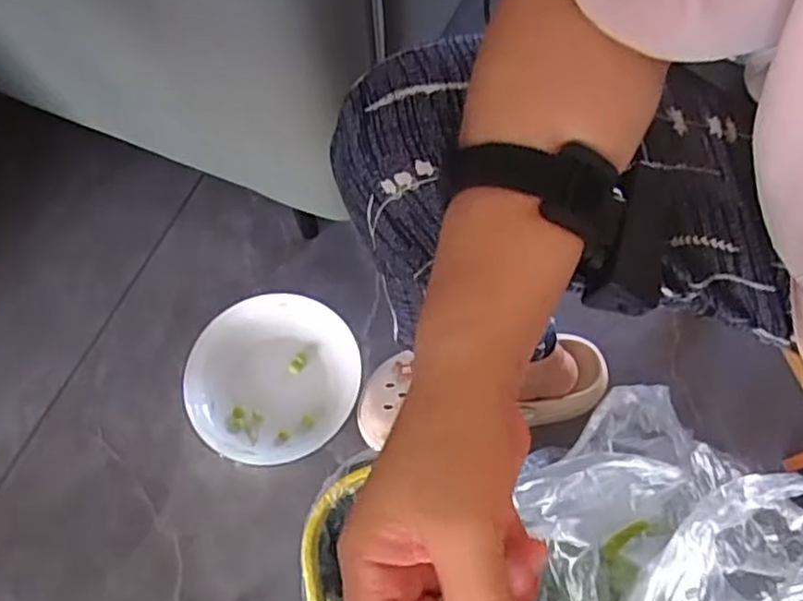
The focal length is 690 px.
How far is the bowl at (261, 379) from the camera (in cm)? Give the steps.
Endpoints: (182, 380), (362, 379)
Real size ≈ 19.1 cm
Size in pixels = √((362 - 182)² + (380 - 379)²) = 180 px
Distance from the camera = focal length × real size / size in pixels = 690 × 19.1 / 180 = 73.2 cm
